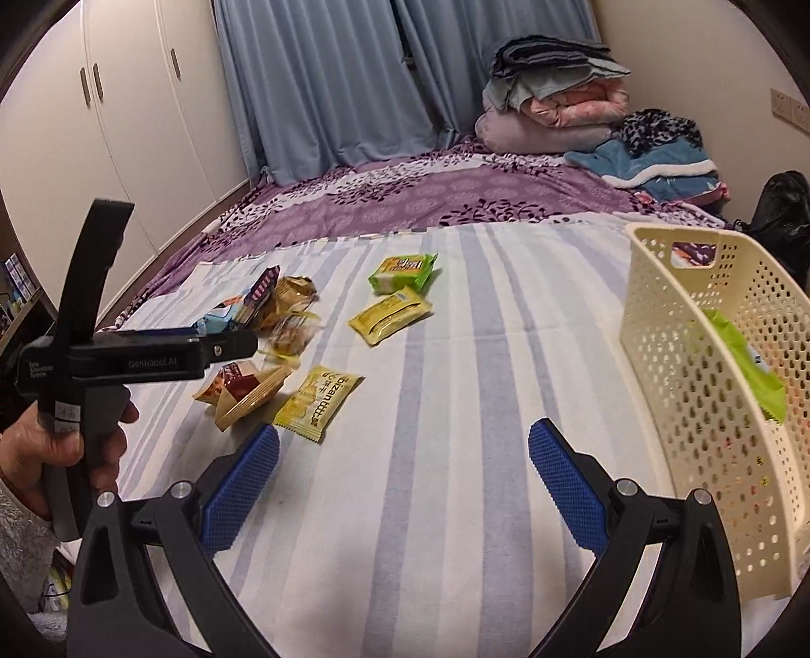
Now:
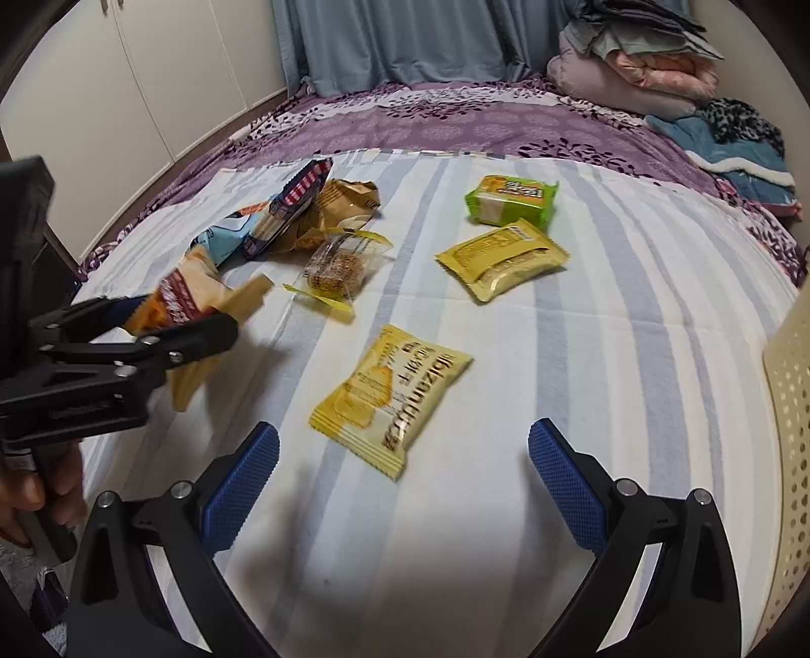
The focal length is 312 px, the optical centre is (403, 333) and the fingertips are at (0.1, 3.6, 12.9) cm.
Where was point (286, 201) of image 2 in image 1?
[253, 297]
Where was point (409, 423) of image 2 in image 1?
[323, 410]
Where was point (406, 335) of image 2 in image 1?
[327, 369]
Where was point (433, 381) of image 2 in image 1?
[336, 389]
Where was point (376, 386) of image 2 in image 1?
[308, 395]
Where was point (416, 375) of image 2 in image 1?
[328, 387]
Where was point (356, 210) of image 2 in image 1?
[301, 297]
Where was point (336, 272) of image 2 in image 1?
[286, 338]
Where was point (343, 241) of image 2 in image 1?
[290, 319]
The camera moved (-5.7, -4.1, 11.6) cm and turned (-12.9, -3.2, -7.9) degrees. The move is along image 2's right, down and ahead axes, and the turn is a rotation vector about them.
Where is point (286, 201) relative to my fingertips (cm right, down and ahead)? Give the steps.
In image 1: (253, 297)
Lens distortion: too large to triangulate
Depth by eye ~ 18.4 cm
Right of the camera ~ -7.8 cm
Down from the camera ~ -8.8 cm
From the fingertips = (right, down, depth) - fingertips = (-7.8, -8.8, 18.4) - (0.1, 3.6, 12.9) = (-7.9, -12.4, 5.5) cm
Between the fingers? no
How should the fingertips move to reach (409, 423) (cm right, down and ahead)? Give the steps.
In image 1: (323, 410)
Lens distortion: small
Corrected for the turn = (323, 410) rotated by (12.9, 3.2, 7.9) degrees = (338, 328)
Shift in y = 328 - 423 = -95 px
Pixels from centre = 328 - 333 = -5 px
Depth = (focal length * move down - pixels from centre * move ahead) / shift = (312 * (-4.1) - (-5) * 11.6) / (-95) = (-1279.2 - (-58)) / (-95) = -1221.2 / (-95) = 12.9 cm
Right of the camera = (x - centre x) * depth / focal length = (409 - 403) * 12.9 / 312 = 0.2 cm
Down from the camera = (y - centre y) * depth / focal length = (423 - 333) * 12.9 / 312 = 3.7 cm
From the fingertips = (right, down, depth) - fingertips = (0.2, 3.7, 12.9) - (0.1, 3.6, 12.9) = (0.1, 0.1, 0.0) cm
Between the fingers? yes
